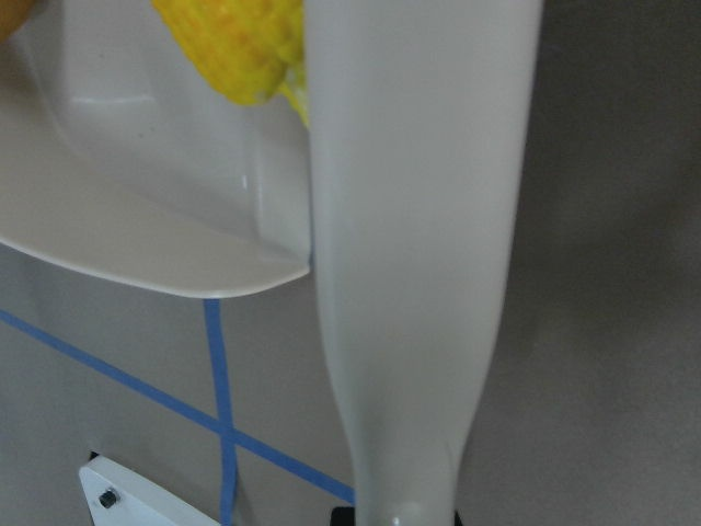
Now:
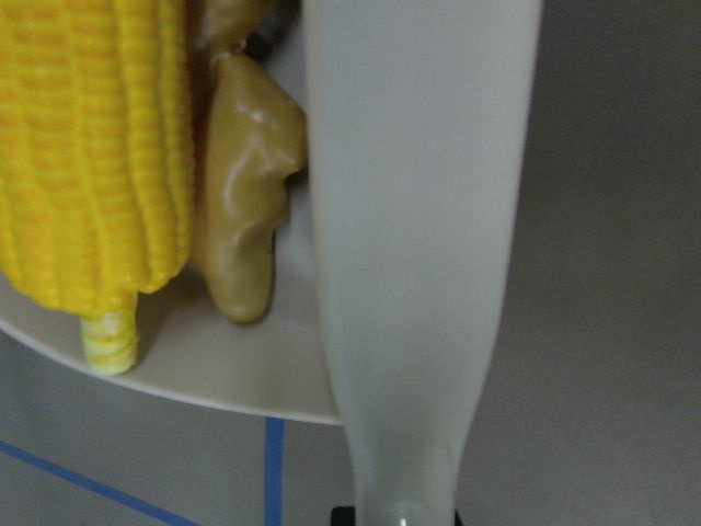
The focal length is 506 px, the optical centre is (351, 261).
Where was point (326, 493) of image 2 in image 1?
[263, 345]
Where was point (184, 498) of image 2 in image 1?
[143, 360]
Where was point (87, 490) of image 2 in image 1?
[68, 357]
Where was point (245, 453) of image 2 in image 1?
[186, 301]
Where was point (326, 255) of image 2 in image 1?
moved
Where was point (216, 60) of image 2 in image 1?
out of view
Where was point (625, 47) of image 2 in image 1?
out of view
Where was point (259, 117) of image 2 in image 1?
out of view
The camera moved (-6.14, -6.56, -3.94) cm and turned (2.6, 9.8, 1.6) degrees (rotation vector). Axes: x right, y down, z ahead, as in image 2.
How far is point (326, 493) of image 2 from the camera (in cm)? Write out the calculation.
In image 1: (263, 345)
Lens distortion: small
With the camera's turn undone = (263, 345) rotated by (-2.6, -9.8, -1.6) degrees = (172, 377)
Parallax in x = 172 - 326 = -154 px
Pixels from centre = 172 - 351 = -179 px
Depth = (focal length * move right - pixels from centre * move ahead) / parallax = (506 * (-6.14) - (-179) * (-3.94)) / (-154) = (-3106.84 - 705.26) / (-154) = -3812.1 / (-154) = 24.8 cm
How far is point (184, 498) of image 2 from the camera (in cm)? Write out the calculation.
In image 1: (143, 360)
Lens distortion: small
With the camera's turn undone = (143, 360) rotated by (-2.6, -9.8, -1.6) degrees = (34, 402)
Parallax in x = 34 - 184 = -150 px
Pixels from centre = 34 - 351 = -317 px
Depth = (focal length * move right - pixels from centre * move ahead) / parallax = (506 * (-6.14) - (-317) * (-3.94)) / (-150) = (-3106.84 - 1248.98) / (-150) = -4355.82 / (-150) = 29.0 cm
